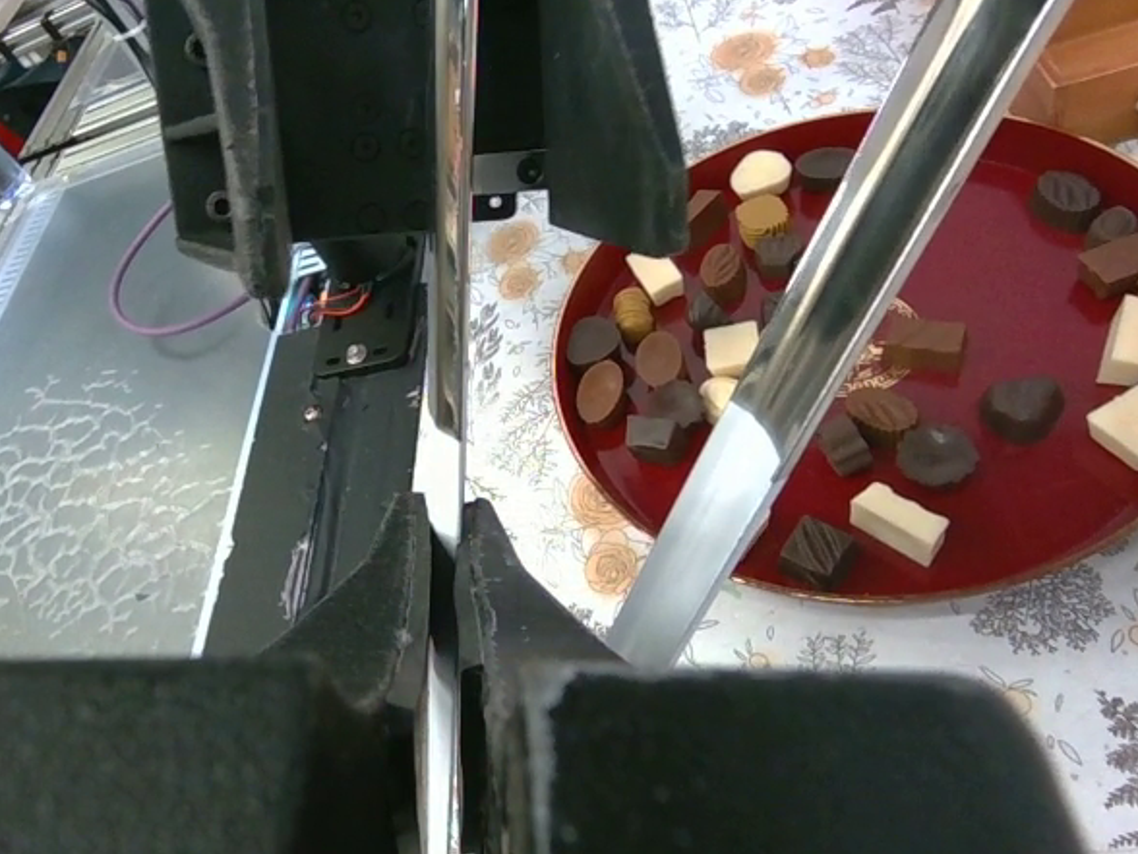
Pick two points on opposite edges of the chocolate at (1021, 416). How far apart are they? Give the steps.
Real size ≈ 2.9 cm
Edges: (1021, 378), (1021, 444)
Apparent size = 444 − 378 = 66 px
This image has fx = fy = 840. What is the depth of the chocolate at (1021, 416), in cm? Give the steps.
Depth = focal length × real size ÷ apparent size = 840 × 2.9 ÷ 66 = 36.9 cm
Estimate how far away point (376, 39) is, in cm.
17.3
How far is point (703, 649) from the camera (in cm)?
37.2
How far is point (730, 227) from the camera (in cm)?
49.3
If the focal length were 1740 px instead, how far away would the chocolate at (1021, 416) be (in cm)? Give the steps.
Depth = focal length × real size ÷ apparent size = 1740 × 2.9 ÷ 66 = 76.5 cm
